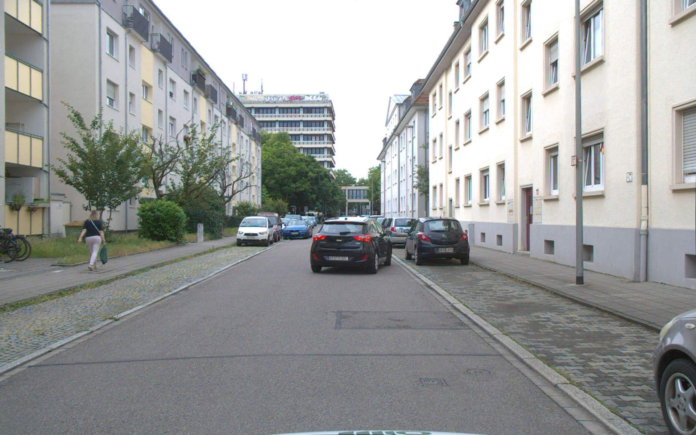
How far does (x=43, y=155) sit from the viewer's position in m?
25.4

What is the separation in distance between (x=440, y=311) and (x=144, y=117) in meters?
33.6

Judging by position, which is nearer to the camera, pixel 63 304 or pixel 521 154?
pixel 63 304

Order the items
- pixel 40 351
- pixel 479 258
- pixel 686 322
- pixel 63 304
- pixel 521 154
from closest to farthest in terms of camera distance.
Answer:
pixel 686 322, pixel 40 351, pixel 63 304, pixel 479 258, pixel 521 154

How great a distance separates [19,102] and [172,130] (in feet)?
67.2

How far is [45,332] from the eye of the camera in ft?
27.0

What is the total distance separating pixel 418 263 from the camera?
1857 cm

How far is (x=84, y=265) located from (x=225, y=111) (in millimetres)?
51179

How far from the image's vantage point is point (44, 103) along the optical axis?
83.6 ft

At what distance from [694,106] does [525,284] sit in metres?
4.66

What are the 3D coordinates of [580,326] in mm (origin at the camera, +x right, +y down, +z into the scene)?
(3144, 1480, 8117)

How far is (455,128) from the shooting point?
33.0 meters

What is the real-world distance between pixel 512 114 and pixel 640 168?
939 cm

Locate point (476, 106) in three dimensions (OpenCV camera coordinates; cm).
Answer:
(567, -474, 2707)

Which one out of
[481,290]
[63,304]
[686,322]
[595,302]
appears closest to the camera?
[686,322]

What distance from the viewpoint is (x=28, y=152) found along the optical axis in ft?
79.5

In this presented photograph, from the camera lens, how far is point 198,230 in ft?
103

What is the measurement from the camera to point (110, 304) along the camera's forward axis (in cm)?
1085

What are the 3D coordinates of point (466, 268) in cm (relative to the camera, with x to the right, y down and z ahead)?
(332, 152, 1719)

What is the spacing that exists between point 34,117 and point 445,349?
24.6 m

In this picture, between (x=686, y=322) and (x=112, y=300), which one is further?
(x=112, y=300)

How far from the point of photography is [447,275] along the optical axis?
1501 centimetres
